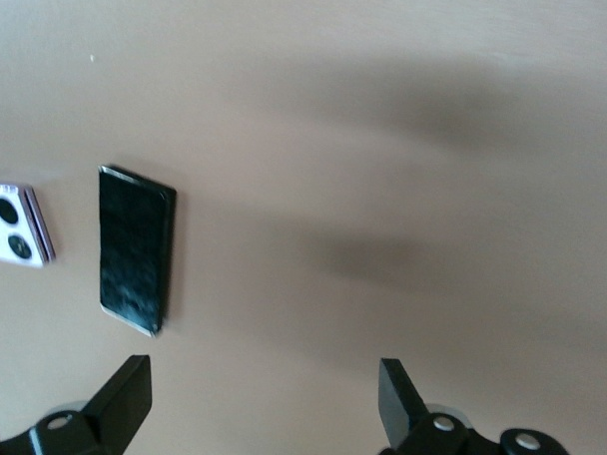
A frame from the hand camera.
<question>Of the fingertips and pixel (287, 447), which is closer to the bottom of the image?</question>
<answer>pixel (287, 447)</answer>
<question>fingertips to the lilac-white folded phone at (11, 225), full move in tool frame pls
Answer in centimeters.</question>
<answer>27.3 cm to the left; 3.7 cm up; 22.7 cm forward</answer>
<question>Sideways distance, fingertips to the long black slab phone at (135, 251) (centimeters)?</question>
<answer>12.9 cm to the left</answer>
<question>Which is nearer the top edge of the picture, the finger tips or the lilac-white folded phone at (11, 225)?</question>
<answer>the lilac-white folded phone at (11, 225)</answer>
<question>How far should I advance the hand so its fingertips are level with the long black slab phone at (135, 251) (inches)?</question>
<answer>7.2 in</answer>
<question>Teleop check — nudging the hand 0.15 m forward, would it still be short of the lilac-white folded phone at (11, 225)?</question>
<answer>yes</answer>
